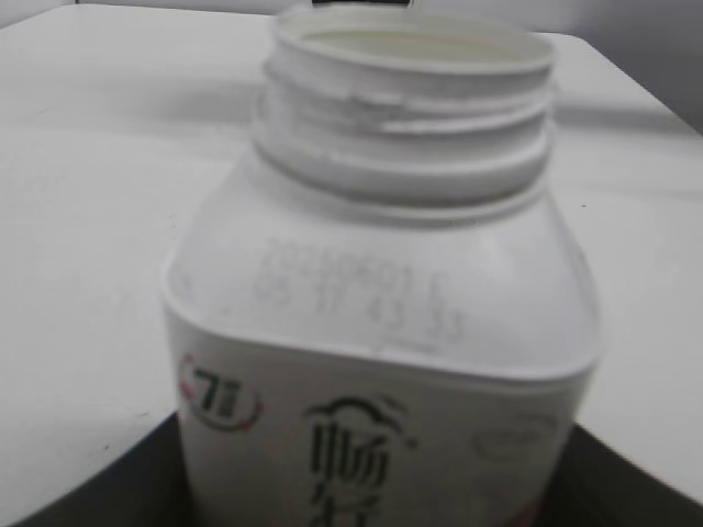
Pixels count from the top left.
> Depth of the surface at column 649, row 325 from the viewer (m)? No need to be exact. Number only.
0.21
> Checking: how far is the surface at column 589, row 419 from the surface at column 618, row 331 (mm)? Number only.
49
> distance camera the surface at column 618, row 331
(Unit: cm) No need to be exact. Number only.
21
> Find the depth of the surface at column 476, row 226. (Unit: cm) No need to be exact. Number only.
26
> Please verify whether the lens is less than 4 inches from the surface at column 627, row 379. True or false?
False
